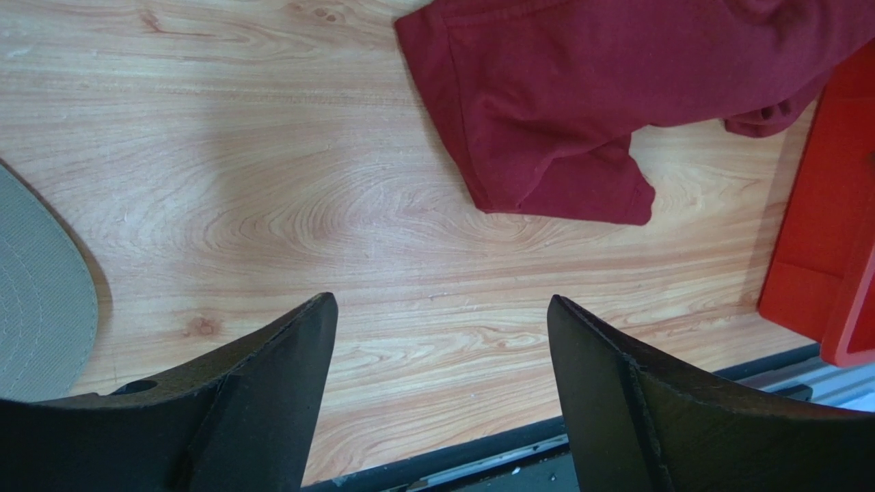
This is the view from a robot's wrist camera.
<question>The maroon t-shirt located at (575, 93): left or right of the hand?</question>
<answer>Pretty sure it's right.</answer>
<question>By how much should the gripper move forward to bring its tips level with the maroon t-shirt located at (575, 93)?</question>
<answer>Roughly 130 millimetres.</answer>
